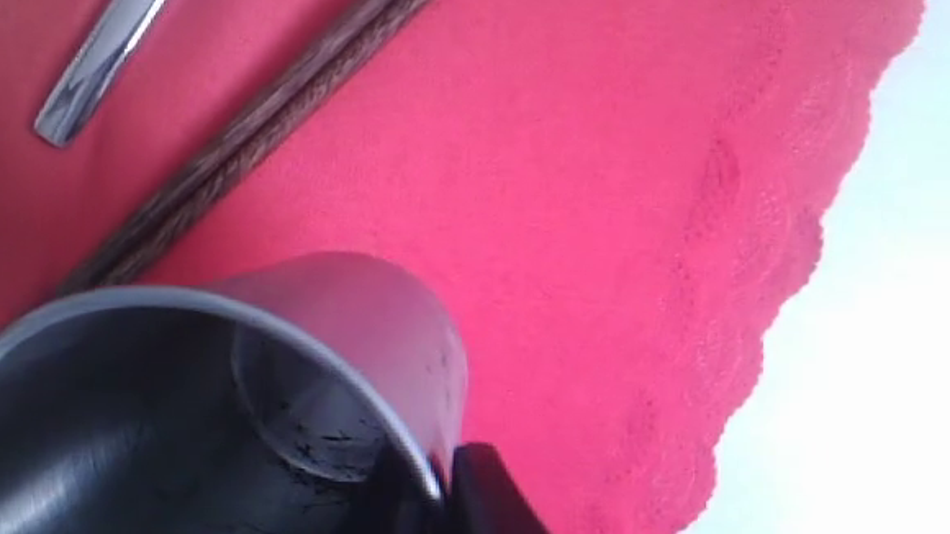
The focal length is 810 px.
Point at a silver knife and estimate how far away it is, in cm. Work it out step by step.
Pixel: (125, 25)
Edge pixels: (104, 11), (141, 35)
Size in the image = √((141 − 104)² + (35 − 11)²) = 44 px
Real size ≈ 1.1 cm
Distance = focal length × real size / size in the image = 810 × 1.1 / 44 = 20.3 cm
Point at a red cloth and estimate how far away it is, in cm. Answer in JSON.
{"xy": [649, 166], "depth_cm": 22.3}
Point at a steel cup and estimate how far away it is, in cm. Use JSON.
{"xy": [174, 474], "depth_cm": 15.0}
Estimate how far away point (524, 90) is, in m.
0.218
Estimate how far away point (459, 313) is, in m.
0.226
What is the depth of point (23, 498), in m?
0.119
